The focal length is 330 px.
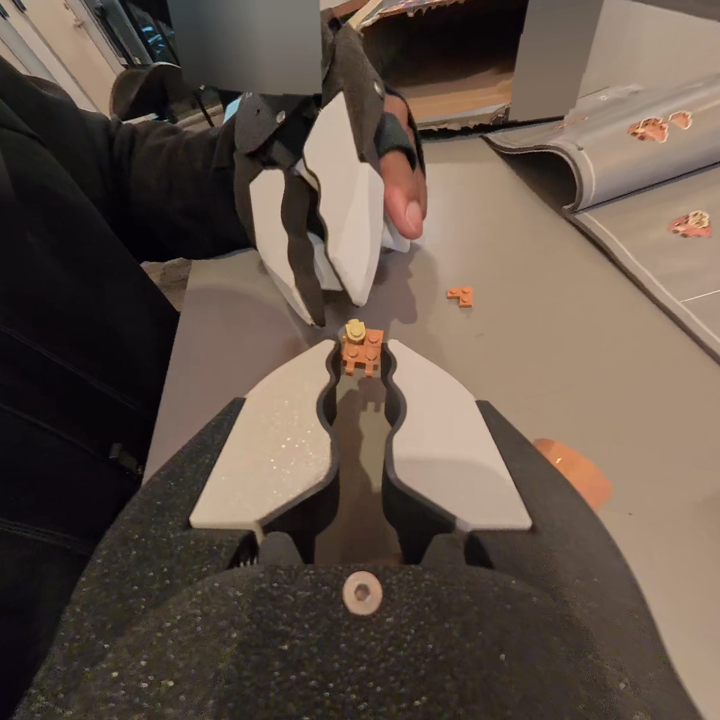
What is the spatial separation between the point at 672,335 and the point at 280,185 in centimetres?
21.5

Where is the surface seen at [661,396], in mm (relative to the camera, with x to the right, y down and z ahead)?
(143, 18, 155)

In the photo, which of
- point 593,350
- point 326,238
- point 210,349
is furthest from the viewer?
point 210,349

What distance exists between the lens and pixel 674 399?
0.500 feet

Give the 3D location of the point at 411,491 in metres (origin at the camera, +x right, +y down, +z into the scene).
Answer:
(0.011, 0.028, 0.069)

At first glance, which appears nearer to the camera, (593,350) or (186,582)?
(186,582)

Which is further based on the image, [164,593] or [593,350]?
[593,350]

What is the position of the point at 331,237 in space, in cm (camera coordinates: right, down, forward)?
(-1.2, -5.1, 13.9)

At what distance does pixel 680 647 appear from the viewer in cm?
10.9

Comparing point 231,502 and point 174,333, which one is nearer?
point 231,502

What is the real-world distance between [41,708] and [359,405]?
16.0 cm

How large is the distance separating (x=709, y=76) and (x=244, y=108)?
31.6cm

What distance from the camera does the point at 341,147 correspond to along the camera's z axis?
142mm

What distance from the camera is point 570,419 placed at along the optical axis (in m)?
0.160

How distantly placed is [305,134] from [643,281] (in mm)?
204

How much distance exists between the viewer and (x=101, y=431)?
7.40 inches

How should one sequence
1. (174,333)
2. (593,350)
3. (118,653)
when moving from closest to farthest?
(118,653)
(593,350)
(174,333)

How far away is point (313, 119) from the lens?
0.159 metres

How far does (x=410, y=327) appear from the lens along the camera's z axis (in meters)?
0.217

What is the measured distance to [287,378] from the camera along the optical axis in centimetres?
10.2

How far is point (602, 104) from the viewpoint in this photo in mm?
288

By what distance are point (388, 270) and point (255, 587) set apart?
0.764 feet

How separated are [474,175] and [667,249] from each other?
0.530 feet
